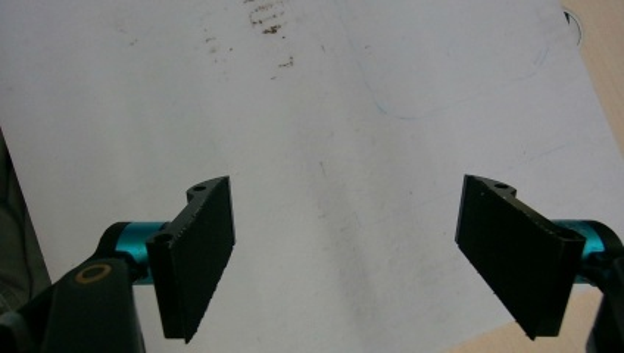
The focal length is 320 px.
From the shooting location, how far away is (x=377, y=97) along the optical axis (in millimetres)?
281

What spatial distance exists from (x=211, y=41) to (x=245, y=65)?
3.6 cm

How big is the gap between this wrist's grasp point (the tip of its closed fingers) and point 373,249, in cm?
17.3

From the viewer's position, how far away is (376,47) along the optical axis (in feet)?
0.932

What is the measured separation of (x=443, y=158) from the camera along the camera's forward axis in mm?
280

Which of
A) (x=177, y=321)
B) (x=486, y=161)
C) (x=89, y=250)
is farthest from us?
(x=486, y=161)

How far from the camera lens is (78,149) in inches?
10.37

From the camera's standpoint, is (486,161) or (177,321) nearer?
(177,321)

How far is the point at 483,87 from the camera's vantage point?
28.7cm

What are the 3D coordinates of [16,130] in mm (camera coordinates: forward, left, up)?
(262, 243, 38)

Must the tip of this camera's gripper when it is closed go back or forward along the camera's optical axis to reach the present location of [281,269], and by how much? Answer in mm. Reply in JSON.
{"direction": "forward", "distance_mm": 153}

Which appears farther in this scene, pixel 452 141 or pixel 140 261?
pixel 452 141

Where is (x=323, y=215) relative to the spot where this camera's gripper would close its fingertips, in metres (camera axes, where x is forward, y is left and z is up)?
(0.158, -0.001, -0.027)

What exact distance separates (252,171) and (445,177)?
167 mm

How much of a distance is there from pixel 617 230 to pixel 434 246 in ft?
0.551

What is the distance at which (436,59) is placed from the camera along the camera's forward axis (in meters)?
0.286

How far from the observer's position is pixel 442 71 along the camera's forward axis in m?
0.286

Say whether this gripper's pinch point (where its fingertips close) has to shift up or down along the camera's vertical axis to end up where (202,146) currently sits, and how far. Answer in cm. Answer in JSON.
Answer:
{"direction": "up", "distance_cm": 3.2}

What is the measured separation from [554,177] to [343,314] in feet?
0.731

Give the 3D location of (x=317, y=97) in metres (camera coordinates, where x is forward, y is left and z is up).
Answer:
(0.278, -0.005, 0.068)

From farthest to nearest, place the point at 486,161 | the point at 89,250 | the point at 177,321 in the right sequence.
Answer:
the point at 486,161, the point at 89,250, the point at 177,321

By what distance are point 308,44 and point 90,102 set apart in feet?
0.627

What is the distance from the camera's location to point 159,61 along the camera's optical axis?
0.273 metres

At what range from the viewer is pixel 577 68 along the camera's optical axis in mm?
294

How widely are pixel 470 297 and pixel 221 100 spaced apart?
0.891 feet

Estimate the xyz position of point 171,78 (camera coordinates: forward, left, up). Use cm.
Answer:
(27.2, 12.0, 8.3)

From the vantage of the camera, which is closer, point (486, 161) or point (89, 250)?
point (89, 250)
